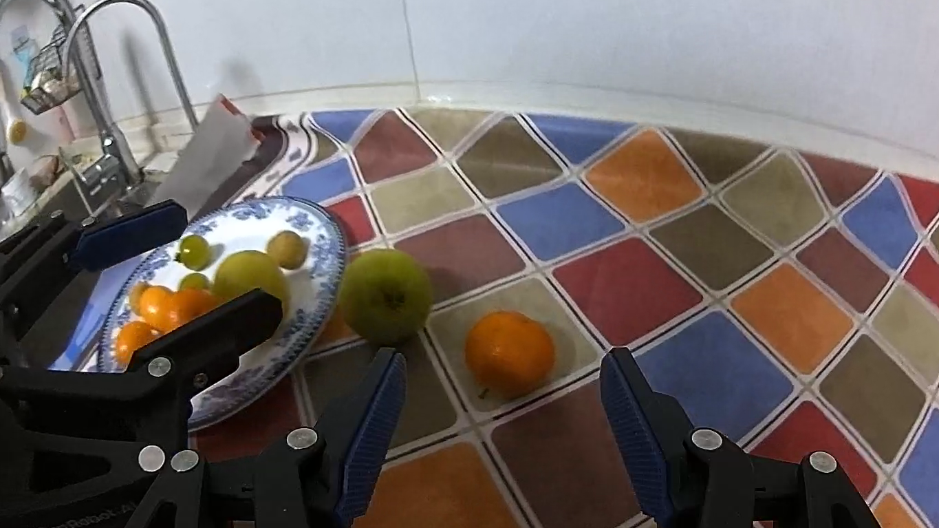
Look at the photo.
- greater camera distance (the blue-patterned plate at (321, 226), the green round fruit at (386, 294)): The blue-patterned plate.
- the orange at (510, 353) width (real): 4.2 cm.
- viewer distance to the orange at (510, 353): 17.7 cm.
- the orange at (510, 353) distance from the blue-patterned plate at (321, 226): 18.6 cm.
